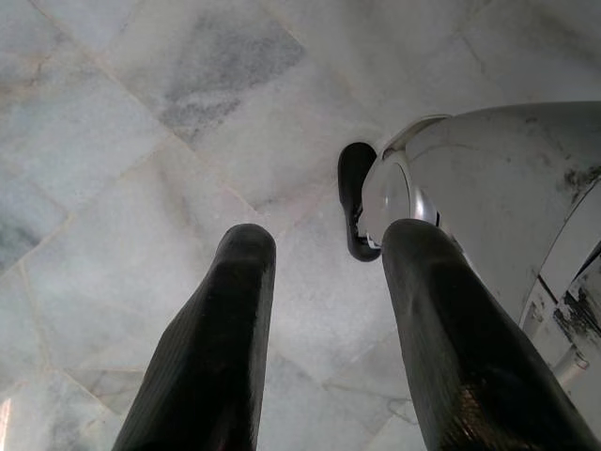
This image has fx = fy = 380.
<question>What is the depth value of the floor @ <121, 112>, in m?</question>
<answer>0.603 m</answer>
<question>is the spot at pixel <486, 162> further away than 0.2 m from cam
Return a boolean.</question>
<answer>False</answer>
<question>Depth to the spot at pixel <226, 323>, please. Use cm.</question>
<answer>6.2 cm</answer>
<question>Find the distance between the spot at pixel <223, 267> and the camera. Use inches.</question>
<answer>3.0 in</answer>
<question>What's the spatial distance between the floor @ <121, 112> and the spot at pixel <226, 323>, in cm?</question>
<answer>63.6 cm</answer>
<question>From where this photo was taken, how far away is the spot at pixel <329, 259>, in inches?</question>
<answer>24.8 in</answer>
